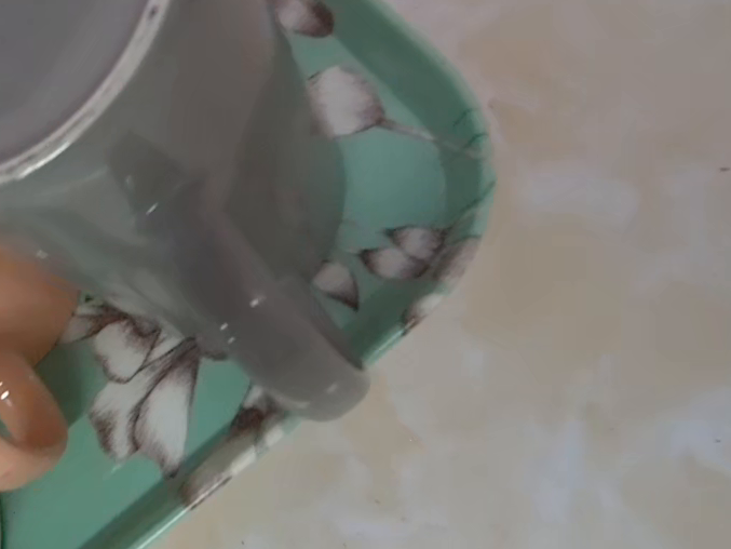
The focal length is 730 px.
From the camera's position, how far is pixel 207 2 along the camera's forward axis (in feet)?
0.370

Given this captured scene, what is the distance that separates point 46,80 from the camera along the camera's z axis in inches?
4.17

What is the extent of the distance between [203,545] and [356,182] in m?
0.104

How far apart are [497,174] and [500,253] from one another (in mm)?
20

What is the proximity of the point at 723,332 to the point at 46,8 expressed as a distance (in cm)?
16.1

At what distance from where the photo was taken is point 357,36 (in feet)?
0.712

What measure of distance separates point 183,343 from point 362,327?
51 mm

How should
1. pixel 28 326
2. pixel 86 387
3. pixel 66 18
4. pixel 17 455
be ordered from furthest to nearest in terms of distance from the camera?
pixel 86 387
pixel 28 326
pixel 17 455
pixel 66 18

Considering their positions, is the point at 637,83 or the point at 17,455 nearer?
the point at 17,455

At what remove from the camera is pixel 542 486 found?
0.639ft

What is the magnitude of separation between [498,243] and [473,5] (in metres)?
0.064

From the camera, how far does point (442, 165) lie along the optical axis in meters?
0.209

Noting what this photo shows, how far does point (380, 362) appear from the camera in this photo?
20.6 centimetres

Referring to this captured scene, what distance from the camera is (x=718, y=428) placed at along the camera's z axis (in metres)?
0.194

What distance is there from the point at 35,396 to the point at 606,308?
0.139 meters

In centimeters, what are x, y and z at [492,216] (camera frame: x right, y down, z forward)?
(2.9, -1.4, 21.0)

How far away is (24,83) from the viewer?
4.19 inches

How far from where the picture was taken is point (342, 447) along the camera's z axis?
7.97 inches

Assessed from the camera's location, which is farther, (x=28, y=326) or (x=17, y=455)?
(x=28, y=326)

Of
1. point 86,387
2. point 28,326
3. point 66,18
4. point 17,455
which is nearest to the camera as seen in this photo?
point 66,18

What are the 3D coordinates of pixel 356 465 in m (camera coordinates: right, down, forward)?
(-0.004, 0.047, 0.201)

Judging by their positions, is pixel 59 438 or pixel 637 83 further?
pixel 637 83

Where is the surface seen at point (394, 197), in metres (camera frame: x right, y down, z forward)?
(0.005, -0.019, 0.210)
